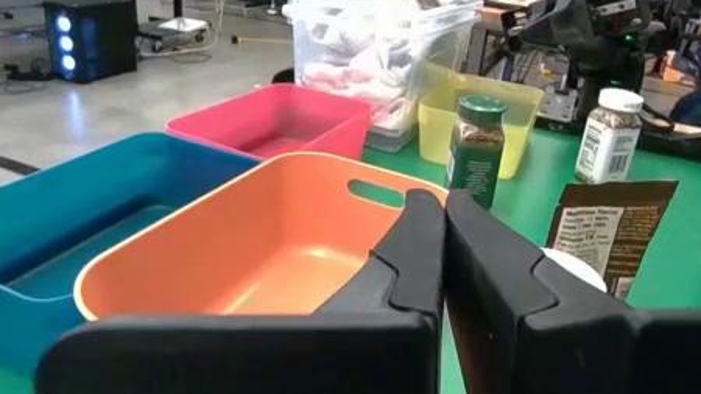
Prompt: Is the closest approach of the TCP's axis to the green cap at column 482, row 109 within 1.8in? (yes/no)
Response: No.

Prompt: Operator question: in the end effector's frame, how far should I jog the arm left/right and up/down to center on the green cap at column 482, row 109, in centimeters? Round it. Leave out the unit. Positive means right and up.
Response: 7, -8

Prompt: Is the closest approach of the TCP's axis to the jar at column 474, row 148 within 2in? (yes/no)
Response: No.

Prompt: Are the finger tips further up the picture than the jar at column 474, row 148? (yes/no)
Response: No.

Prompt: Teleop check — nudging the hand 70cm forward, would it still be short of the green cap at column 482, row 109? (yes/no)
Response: No.

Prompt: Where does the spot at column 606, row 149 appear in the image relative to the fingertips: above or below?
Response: Above.

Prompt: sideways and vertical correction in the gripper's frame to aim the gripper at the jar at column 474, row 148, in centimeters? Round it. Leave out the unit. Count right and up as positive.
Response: 7, -12

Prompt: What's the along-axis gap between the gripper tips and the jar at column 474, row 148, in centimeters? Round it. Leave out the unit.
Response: 34

